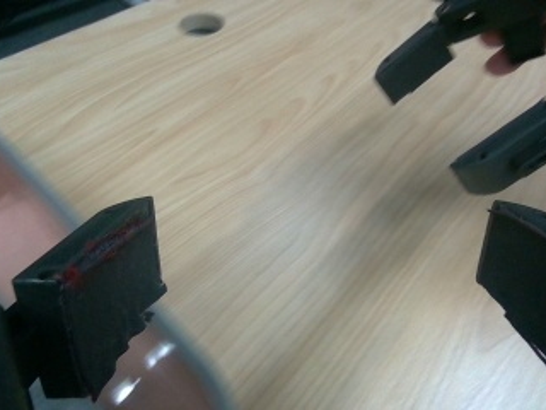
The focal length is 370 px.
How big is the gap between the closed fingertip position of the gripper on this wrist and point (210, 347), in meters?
0.135

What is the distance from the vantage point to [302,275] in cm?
23.6

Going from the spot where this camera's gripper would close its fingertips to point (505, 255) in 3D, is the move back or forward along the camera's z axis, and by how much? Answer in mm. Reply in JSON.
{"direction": "back", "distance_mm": 29}

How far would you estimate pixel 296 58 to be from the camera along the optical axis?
380mm

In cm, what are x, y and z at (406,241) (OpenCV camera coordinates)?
(9.2, 2.5, 25.2)

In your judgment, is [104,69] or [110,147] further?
[104,69]

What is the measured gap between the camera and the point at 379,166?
292 mm

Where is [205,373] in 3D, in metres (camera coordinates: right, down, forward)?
(-0.036, 0.090, 0.198)

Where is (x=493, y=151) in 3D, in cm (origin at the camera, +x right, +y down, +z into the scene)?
(8.1, -2.0, 13.3)

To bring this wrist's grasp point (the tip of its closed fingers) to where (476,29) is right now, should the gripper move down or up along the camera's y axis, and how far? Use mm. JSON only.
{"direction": "up", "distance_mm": 89}

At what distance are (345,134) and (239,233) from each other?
13.0cm

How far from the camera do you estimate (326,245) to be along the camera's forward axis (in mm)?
250

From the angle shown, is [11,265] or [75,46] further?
[75,46]

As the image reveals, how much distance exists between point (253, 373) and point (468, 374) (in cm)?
11.9

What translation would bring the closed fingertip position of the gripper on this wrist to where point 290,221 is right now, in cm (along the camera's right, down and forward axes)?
(-0.1, 0.9, 15.0)

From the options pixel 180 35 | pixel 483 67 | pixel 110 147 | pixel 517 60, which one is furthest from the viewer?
pixel 180 35

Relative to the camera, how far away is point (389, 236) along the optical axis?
25.4cm

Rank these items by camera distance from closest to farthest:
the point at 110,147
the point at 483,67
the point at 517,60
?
the point at 517,60 < the point at 110,147 < the point at 483,67

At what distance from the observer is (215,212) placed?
0.265 m

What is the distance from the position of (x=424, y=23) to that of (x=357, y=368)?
0.400 meters

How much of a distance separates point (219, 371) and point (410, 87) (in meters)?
0.189

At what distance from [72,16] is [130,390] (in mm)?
1763

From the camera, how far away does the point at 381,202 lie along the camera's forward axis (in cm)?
27.2

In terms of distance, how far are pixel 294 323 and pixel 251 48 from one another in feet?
0.963

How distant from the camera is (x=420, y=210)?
267 millimetres

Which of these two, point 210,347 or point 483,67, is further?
point 483,67

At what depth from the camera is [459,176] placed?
144mm
